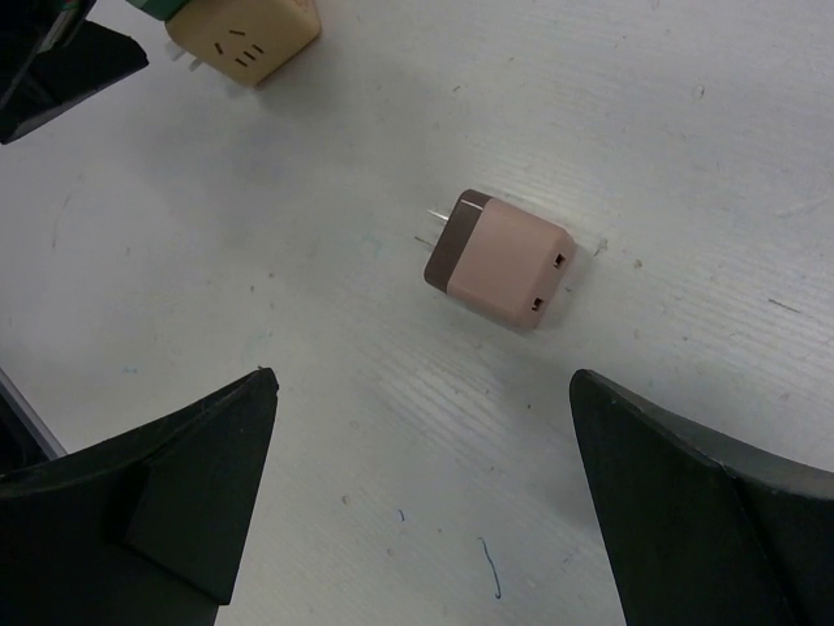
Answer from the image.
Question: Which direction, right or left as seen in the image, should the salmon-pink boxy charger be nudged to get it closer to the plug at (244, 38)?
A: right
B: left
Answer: B: left

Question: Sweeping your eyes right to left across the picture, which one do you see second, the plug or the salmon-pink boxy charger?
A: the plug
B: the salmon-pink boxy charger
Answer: A: the plug

